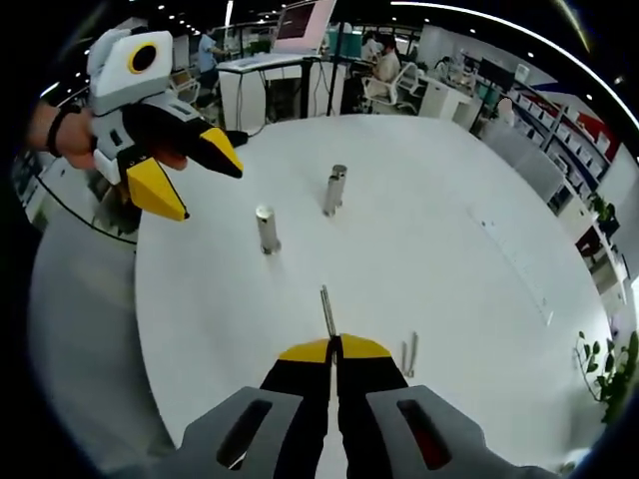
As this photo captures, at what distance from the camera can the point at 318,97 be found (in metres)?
1.693

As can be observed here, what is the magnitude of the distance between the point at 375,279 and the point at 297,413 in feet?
0.698

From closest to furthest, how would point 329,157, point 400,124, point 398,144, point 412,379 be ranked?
point 412,379 → point 329,157 → point 398,144 → point 400,124

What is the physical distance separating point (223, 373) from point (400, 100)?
404.3 centimetres

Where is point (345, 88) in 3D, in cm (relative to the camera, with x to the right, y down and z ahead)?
(16.7, -168.7, 184.2)

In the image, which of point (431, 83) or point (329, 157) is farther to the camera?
point (431, 83)

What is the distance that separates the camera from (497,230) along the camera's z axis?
1.114 feet

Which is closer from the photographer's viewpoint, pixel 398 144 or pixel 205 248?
pixel 205 248

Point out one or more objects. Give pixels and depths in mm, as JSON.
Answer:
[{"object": "spare cotter pin", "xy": [413, 349], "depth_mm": 200}]

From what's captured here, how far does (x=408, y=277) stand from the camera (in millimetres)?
254

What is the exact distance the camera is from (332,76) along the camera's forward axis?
55.26 inches

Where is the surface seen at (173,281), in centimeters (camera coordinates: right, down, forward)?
(-19.9, 4.8, 21.0)

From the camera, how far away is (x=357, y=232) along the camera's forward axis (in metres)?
0.288

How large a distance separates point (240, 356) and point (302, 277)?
114mm

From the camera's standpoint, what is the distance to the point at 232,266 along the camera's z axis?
0.773ft

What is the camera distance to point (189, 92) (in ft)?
5.124

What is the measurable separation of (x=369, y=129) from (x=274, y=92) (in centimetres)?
217.3

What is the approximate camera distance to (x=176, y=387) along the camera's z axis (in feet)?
0.456
